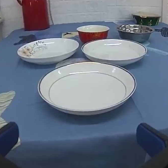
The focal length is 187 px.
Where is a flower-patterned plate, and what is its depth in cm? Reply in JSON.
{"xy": [48, 50], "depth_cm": 58.2}
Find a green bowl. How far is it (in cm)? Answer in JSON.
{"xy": [146, 18], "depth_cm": 89.1}
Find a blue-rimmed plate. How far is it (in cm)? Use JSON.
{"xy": [87, 87], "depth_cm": 35.8}
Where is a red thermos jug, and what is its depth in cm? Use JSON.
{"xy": [34, 4], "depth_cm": 86.9}
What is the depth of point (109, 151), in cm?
25.7
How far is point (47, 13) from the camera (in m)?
0.930
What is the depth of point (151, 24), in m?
0.908
